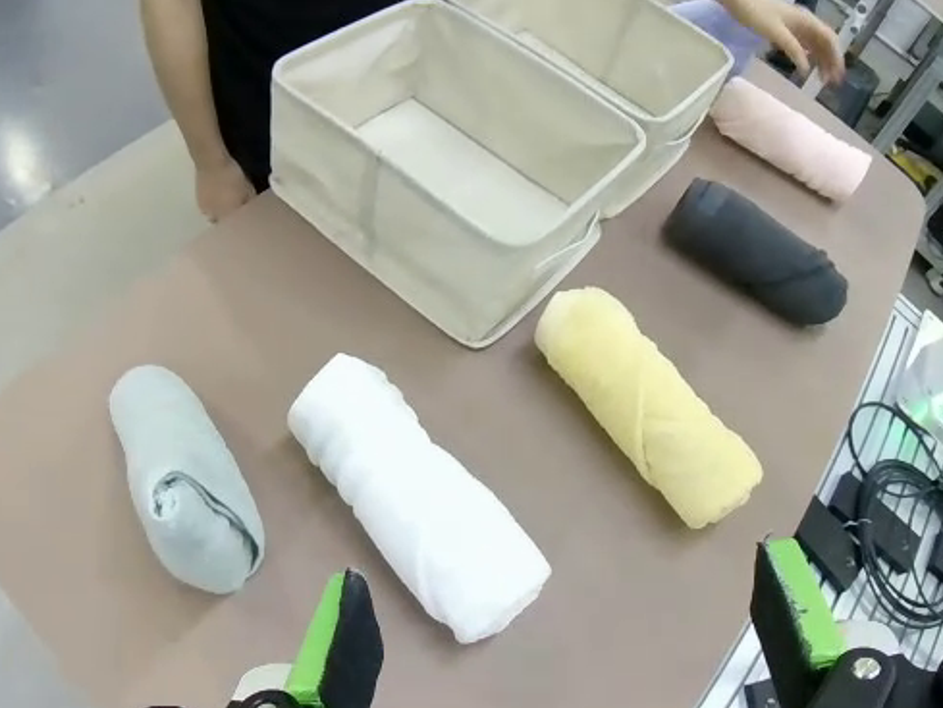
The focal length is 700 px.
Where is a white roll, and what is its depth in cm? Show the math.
Pixel: (446, 535)
Endpoints: (316, 374), (514, 618)
Size in pixels = sqrt((514 - 316)^2 + (618 - 374)^2) = 314 px
True size: about 23.1 cm
Distance from the camera = focal length * true size / size in pixels = 700 * 23.1 / 314 = 51.5 cm
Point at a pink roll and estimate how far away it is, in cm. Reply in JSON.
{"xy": [747, 114], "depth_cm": 85.6}
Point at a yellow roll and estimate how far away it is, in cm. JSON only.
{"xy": [631, 386], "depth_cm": 59.6}
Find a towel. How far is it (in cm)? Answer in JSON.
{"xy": [211, 554], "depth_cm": 42.8}
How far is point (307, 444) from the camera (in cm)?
51.6
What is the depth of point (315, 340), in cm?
60.2
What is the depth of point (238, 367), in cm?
56.0
